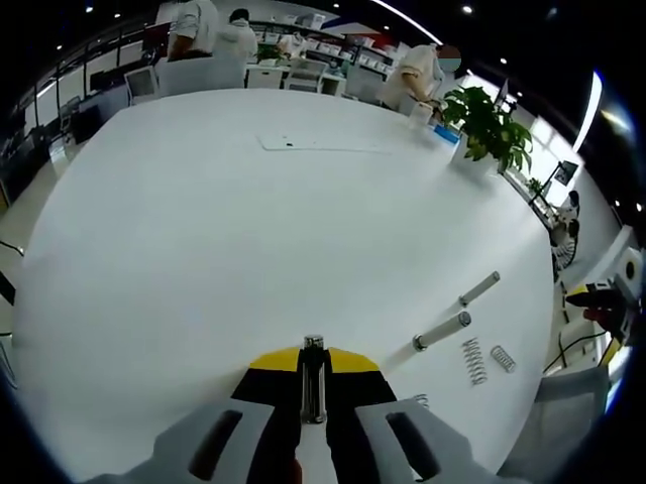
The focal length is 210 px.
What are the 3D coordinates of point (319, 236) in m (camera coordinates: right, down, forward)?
(0.002, -0.016, 0.216)

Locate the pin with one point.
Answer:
[314, 387]

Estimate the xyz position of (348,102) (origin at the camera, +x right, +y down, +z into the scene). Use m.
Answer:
(0.141, -0.685, 0.794)

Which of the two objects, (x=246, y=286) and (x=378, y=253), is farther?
(x=378, y=253)

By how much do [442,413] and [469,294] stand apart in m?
0.14

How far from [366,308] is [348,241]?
7.5 cm

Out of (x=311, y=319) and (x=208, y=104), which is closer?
(x=311, y=319)

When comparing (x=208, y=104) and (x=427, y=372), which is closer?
(x=427, y=372)

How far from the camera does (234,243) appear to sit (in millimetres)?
185

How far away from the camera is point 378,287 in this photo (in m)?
0.19

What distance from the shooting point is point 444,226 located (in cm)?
30.0

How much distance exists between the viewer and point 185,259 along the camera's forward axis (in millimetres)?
161

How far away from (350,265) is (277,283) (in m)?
0.07

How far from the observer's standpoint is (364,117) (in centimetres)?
63.8

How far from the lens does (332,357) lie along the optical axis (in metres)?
0.10

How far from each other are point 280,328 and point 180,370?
0.272ft

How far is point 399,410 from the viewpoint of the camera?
5.3 cm

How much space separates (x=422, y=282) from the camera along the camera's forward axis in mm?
212
